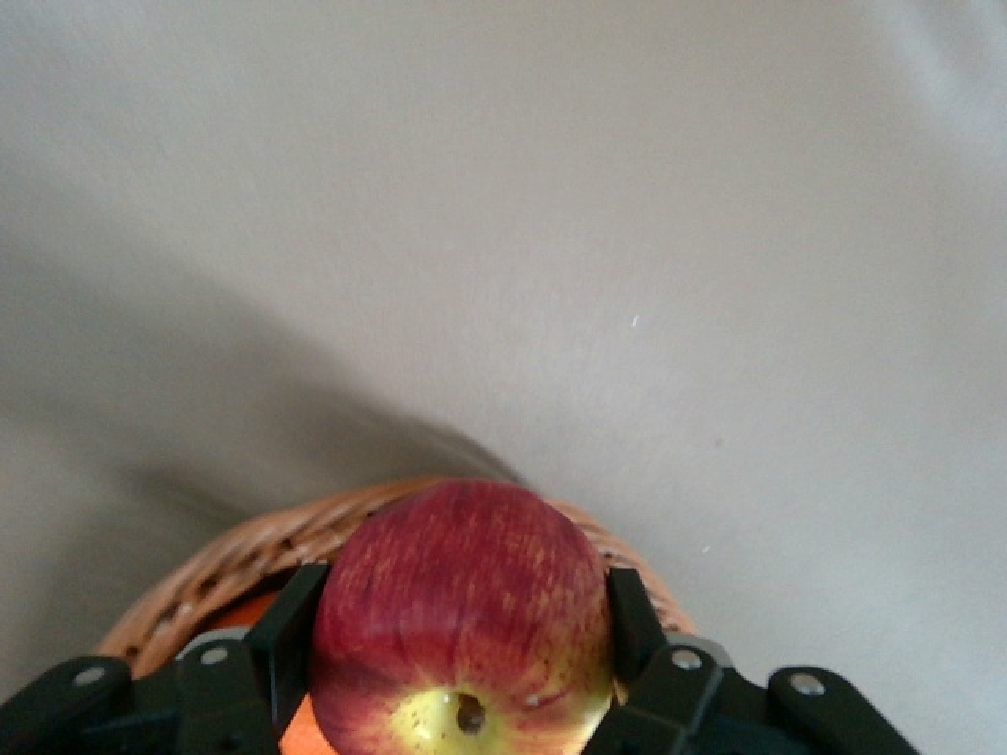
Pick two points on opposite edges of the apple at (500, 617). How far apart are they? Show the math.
Real size ≈ 6.1 cm
Edge pixels: (317, 617), (609, 617)
Size in pixels = 609 - 317 = 292 px
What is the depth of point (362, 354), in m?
0.252
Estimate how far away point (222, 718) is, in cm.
8.8
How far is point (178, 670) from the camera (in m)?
0.108
